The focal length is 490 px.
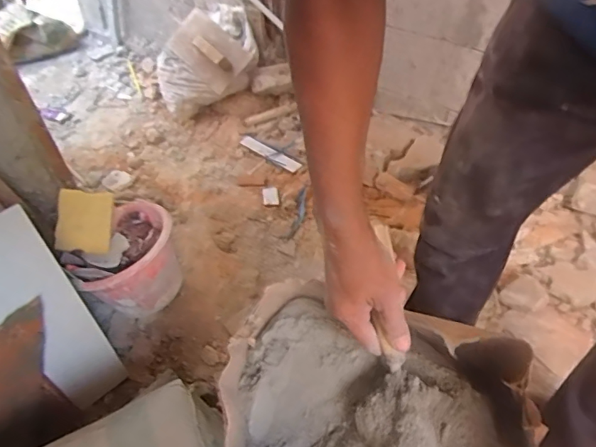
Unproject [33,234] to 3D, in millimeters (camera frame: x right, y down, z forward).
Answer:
(-429, 18, 787)

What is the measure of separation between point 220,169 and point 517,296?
85.7 centimetres

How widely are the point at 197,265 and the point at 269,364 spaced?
26.64 inches

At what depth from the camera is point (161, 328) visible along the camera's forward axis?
1008 millimetres

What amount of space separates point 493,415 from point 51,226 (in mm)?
907

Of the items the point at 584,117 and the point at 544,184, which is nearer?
the point at 584,117

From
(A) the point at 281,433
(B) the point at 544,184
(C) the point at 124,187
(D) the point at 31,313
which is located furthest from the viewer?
(C) the point at 124,187

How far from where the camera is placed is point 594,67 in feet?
1.55

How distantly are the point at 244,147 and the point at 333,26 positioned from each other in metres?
1.11

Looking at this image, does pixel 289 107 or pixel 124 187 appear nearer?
pixel 124 187

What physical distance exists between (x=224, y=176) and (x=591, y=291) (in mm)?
966

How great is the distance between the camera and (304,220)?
1.27m

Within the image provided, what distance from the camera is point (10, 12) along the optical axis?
1.64 meters

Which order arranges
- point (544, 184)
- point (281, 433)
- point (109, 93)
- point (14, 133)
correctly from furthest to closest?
point (109, 93)
point (14, 133)
point (544, 184)
point (281, 433)

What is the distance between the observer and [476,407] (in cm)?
47.3

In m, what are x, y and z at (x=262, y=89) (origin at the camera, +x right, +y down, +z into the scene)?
(-0.112, -0.418, 1.524)

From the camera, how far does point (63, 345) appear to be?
2.776 ft

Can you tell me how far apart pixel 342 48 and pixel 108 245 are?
0.77 meters

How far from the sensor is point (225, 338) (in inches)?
40.08

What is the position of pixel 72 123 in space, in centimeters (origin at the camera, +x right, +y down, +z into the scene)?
(-76.3, -33.9, 164.5)

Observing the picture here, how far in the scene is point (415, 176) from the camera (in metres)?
1.33

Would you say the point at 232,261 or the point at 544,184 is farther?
the point at 232,261

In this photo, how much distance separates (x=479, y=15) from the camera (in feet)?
3.93
